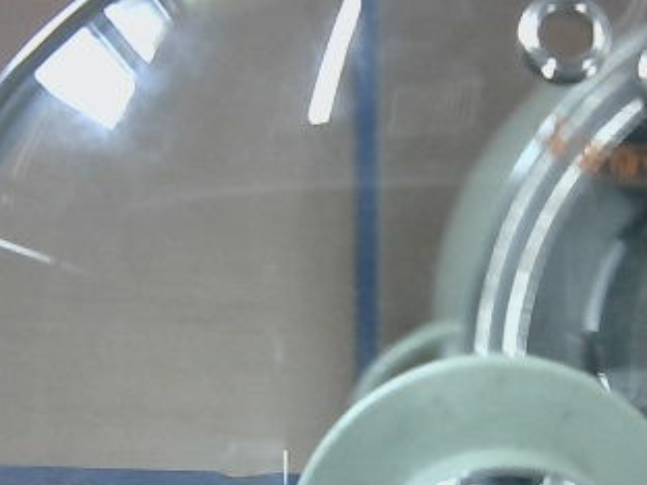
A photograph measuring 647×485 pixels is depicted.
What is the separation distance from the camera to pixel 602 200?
7.73 inches

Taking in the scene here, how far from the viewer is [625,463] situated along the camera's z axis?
0.15 metres

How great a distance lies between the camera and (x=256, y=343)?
44.4 cm

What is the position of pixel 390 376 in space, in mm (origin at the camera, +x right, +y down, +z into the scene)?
(14, 28, 202)

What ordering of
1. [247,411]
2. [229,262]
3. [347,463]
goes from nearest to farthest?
[347,463] → [229,262] → [247,411]

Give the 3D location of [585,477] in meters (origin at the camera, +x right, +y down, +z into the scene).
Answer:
(0.040, 0.036, 0.145)

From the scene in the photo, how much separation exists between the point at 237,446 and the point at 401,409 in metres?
0.31

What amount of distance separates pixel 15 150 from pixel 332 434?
0.307 feet

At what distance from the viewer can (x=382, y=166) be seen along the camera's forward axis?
1.174 feet

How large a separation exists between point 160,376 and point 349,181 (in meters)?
0.13

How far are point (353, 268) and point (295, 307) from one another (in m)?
0.03

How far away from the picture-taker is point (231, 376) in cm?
44.8

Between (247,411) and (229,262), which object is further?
(247,411)

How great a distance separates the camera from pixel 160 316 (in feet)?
1.36

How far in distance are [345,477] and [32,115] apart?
0.10 m

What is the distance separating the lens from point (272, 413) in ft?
1.49

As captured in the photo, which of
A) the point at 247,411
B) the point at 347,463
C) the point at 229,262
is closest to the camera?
the point at 347,463

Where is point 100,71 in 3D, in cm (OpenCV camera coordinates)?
(-4.5, -3.4, 20.6)

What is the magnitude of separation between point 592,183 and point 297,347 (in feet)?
0.87

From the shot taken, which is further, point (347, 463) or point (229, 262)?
point (229, 262)

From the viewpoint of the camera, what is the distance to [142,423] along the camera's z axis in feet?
1.41

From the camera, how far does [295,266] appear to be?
0.43 m

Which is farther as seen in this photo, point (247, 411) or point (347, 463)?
point (247, 411)
